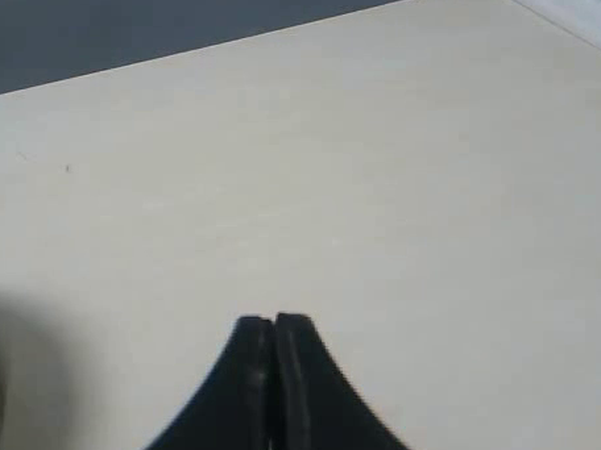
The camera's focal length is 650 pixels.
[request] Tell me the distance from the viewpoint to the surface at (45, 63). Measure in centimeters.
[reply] 89.6 cm
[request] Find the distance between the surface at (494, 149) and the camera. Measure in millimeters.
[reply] 469 mm
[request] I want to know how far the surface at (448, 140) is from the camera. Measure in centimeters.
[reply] 48.4 cm
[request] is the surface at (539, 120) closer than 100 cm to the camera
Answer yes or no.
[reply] yes
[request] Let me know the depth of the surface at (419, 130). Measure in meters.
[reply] 0.498 m
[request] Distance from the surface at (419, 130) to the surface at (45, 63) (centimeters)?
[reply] 62.0 cm
